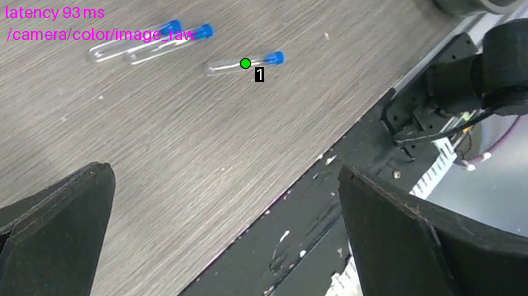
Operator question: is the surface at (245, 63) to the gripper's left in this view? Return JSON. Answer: {"answer": false}
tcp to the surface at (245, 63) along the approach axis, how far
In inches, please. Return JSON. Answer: {"answer_in": 8.4}
